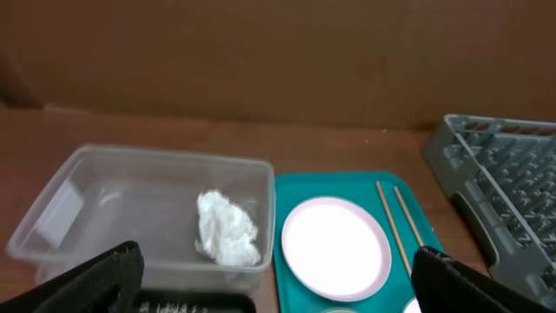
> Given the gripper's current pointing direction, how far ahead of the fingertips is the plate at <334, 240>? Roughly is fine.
The plate at <334, 240> is 12in ahead.
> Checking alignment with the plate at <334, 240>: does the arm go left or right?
The plate at <334, 240>? right.
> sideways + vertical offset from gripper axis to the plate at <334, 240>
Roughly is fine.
It's 4in to the right and 11in down in the gripper's frame.
